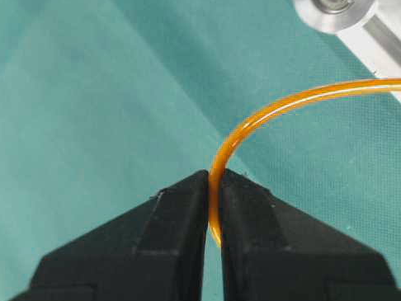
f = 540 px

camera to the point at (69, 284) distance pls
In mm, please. 75 mm.
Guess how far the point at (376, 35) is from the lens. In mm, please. 225 mm.
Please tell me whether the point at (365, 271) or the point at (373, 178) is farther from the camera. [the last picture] The point at (373, 178).
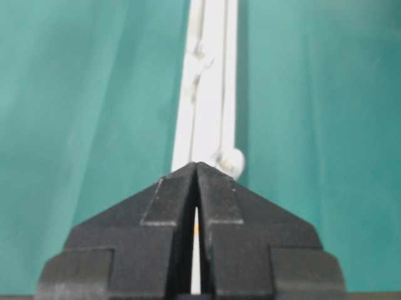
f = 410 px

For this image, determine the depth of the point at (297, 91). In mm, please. 471 mm.
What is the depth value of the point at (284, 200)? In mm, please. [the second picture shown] 412 mm.
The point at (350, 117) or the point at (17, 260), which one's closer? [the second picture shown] The point at (17, 260).
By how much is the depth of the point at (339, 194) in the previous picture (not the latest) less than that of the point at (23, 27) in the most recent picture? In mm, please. 192 mm.
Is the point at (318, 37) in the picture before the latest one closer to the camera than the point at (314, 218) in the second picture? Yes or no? Yes.
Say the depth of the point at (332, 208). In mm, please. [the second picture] 412 mm.
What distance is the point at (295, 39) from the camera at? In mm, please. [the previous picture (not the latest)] 271 mm.
